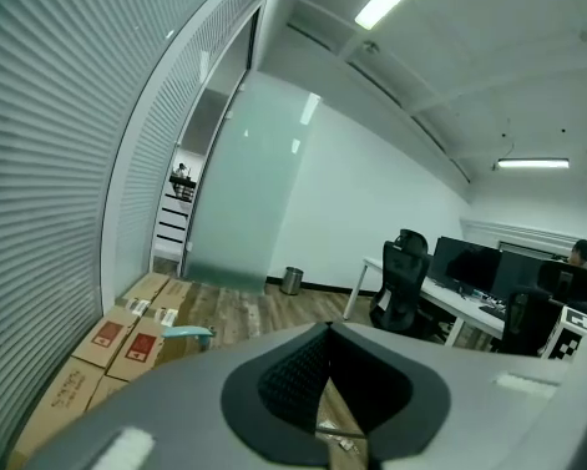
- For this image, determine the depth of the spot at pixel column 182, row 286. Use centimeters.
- 95 centimetres
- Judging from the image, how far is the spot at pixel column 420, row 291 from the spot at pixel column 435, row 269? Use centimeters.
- 55 centimetres
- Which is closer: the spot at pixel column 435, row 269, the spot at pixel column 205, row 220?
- the spot at pixel column 435, row 269
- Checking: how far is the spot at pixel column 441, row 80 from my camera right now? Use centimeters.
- 163 centimetres
